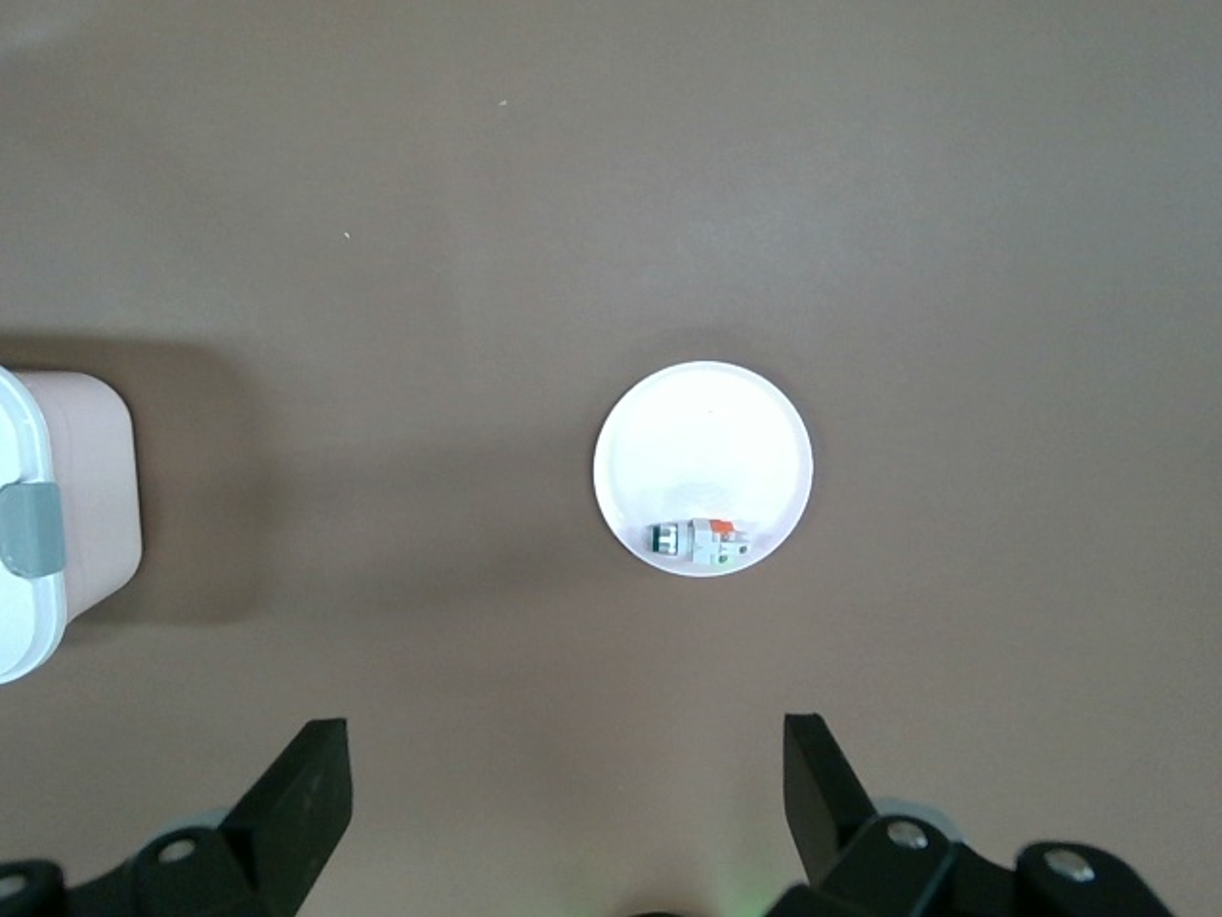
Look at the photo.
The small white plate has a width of 0.19 m.
